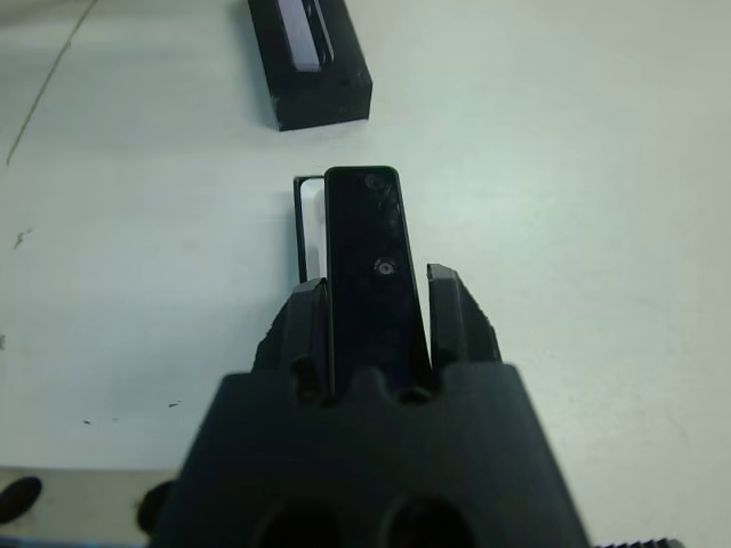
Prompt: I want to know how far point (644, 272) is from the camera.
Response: 7.6 in

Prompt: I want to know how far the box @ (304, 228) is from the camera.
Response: 6.2 in

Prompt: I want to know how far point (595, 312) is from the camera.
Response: 7.2 in

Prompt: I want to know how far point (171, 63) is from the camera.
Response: 7.9 in

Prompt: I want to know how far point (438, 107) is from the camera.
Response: 8.2 in

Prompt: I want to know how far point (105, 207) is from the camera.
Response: 6.8 in

